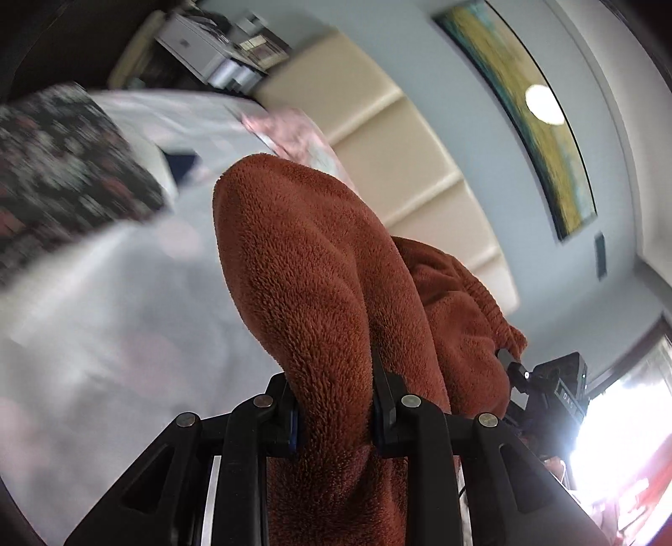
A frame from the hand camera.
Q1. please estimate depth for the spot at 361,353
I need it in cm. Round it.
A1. Roughly 9 cm.

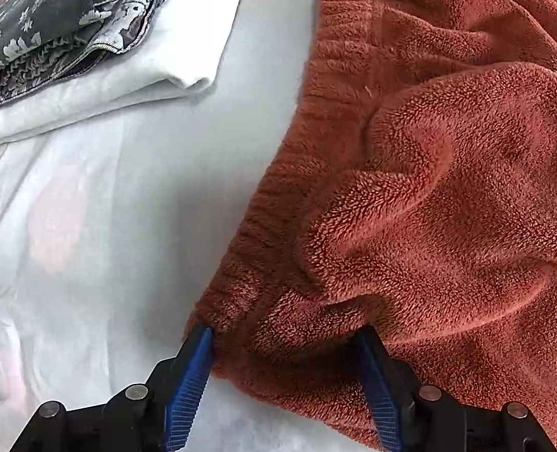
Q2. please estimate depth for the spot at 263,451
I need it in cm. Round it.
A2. Roughly 12 cm.

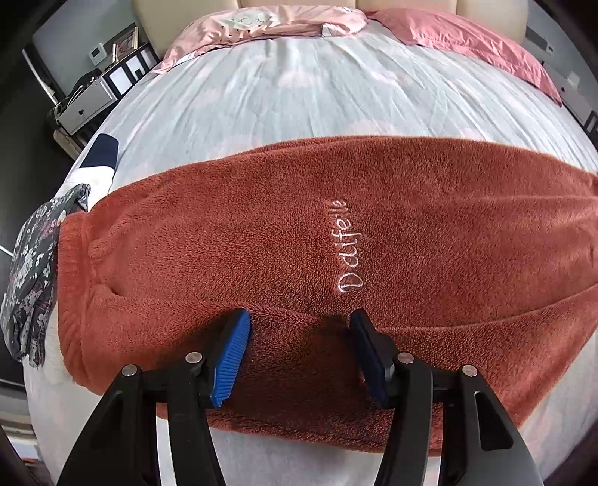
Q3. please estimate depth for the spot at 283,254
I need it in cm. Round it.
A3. Roughly 13 cm.

